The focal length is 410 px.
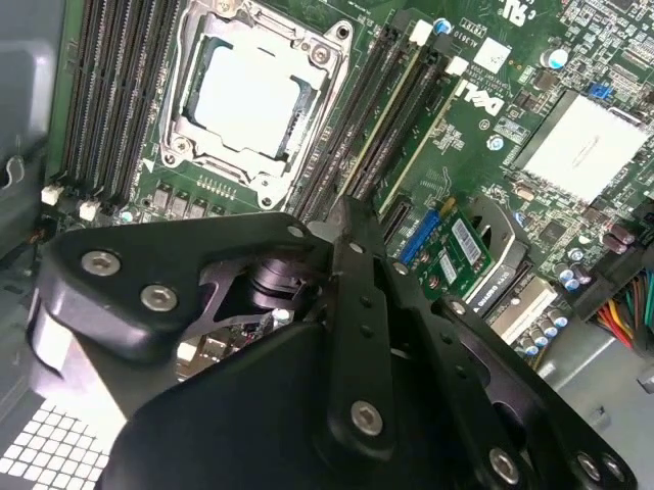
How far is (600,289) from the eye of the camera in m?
0.229

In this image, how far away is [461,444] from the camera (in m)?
0.068

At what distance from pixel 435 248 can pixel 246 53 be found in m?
0.131

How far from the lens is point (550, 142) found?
0.638 feet

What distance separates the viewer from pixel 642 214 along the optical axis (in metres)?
0.219

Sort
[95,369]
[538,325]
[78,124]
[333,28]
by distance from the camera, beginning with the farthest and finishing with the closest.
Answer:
[538,325] > [78,124] > [333,28] > [95,369]

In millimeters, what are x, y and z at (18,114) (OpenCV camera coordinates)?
(-147, -62, 192)

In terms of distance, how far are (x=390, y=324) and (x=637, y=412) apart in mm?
184

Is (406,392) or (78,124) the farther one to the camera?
(78,124)

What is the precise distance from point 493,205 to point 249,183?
0.123m

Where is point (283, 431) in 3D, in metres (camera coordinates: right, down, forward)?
(-0.006, 0.029, 0.062)

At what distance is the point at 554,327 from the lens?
255 millimetres

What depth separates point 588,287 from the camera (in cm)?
23.6

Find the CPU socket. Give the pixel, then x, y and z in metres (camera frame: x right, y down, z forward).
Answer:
(250,97), at (-0.036, -0.070, 0.193)

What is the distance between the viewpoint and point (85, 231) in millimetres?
77

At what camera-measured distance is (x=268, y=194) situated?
22.3 centimetres

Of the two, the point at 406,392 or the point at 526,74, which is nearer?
the point at 406,392

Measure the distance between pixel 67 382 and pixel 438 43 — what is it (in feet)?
0.569
